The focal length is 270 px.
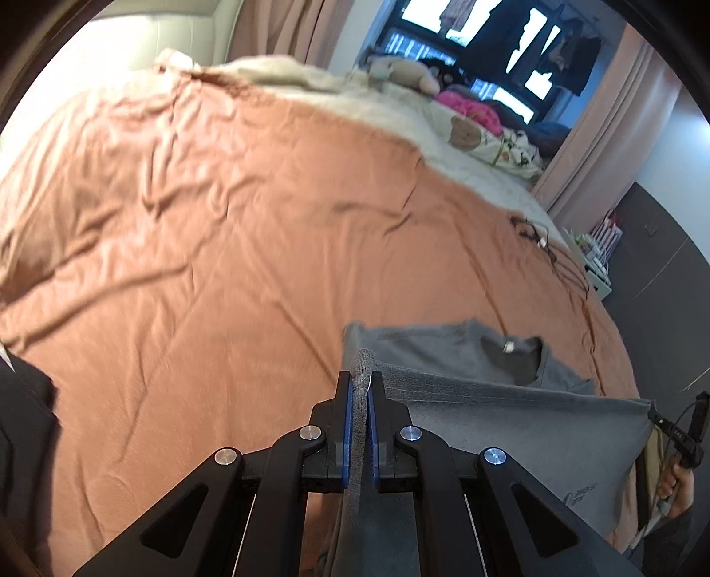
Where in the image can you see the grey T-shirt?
(510, 426)

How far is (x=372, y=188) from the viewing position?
0.513 m

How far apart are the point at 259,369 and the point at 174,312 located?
4.42 inches

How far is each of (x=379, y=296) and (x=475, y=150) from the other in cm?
137.5

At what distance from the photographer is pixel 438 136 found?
3.929 feet

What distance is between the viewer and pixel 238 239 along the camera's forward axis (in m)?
0.328

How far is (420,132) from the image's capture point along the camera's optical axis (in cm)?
72.9

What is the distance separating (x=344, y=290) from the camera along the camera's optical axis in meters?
0.341

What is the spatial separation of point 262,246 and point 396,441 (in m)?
0.319

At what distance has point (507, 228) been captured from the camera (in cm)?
65.7

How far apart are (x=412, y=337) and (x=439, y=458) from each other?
0.865 feet

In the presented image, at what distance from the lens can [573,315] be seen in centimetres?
52.7

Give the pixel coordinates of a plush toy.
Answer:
(404, 69)

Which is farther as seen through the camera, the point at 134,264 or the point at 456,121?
the point at 456,121

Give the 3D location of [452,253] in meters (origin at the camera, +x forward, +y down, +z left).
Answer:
(0.473, -0.096, -0.178)

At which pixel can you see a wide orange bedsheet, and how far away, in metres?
[231,249], 0.316 metres

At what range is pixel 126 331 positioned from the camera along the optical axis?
0.664 feet

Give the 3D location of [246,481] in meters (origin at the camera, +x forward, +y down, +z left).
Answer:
(0.056, 0.046, 0.029)

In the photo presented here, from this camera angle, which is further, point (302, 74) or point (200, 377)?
point (302, 74)

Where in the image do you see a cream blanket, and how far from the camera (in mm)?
(311, 84), 656 mm
